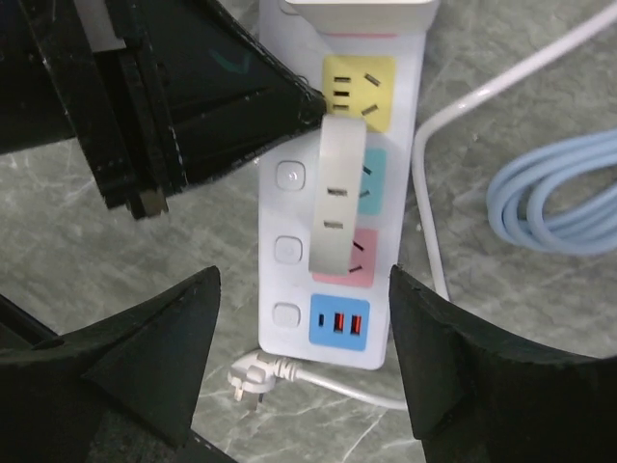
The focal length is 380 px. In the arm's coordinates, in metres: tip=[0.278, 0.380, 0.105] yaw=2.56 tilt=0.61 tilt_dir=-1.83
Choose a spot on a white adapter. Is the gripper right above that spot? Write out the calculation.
White adapter: at (333, 16)
Where the gripper would land: (305, 271)
Error right in the picture ≈ 0.006 m
Error up in the picture ≈ 0.096 m
Picture right, in the arm's axes = (cos(yaw), sin(yaw)) = (cos(2.56), sin(2.56)) = (-0.836, 0.549)
Picture up, in the arm's axes = (-sin(yaw), cos(yaw)) = (-0.549, -0.836)
Move = error right × picture right + error up × picture up = 0.006 × (-0.836, 0.549) + 0.096 × (-0.549, -0.836) = (-0.058, -0.077) m
Goal = tip + move = (0.278, 0.380) + (-0.058, -0.077) = (0.220, 0.303) m
Length of the move = √((-0.058)² + (-0.077)²) = 0.096 m
Lined up (within 0.02 m)? 0.096 ≥ 0.02, so no
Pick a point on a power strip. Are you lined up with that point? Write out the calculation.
Power strip: at (326, 318)
Where the gripper would land: (305, 271)
Error right in the picture ≈ -0.002 m
Error up in the picture ≈ -0.053 m
Picture right, in the arm's axes = (cos(yaw), sin(yaw)) = (cos(2.56), sin(2.56)) = (-0.836, 0.549)
Picture up, in the arm's axes = (-sin(yaw), cos(yaw)) = (-0.549, -0.836)
Move = error right × picture right + error up × picture up = -0.002 × (-0.836, 0.549) + (-0.053) × (-0.549, -0.836) = (0.031, 0.043) m
Goal = tip + move = (0.278, 0.380) + (0.031, 0.043) = (0.309, 0.423) m
Length of the move = √(0.031² + 0.043²) = 0.053 m
Lined up (within 0.02 m)? 0.053 ≥ 0.02, so no
